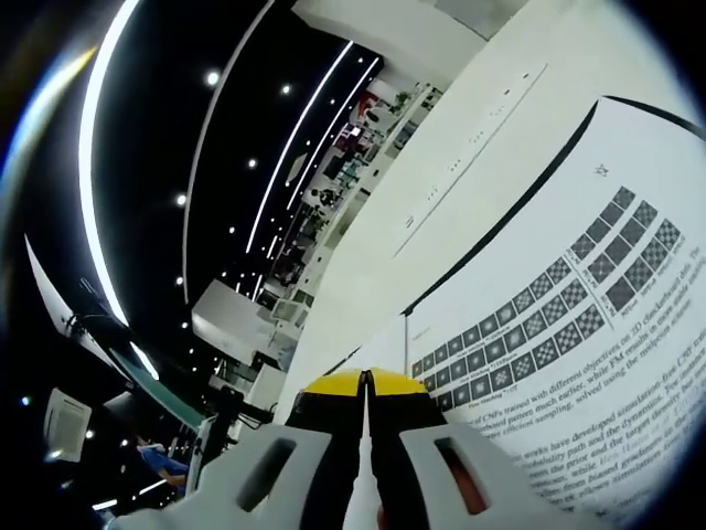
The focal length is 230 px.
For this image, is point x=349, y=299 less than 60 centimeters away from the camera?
Yes
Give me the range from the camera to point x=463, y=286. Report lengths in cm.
Around 11.0 centimeters
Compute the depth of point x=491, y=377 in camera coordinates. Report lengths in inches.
Around 2.7 inches
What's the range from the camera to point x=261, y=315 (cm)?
Around 361.8 centimeters
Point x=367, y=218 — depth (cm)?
Around 58.1 centimeters
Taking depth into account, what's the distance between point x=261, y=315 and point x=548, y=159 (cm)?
Around 403.8 centimeters
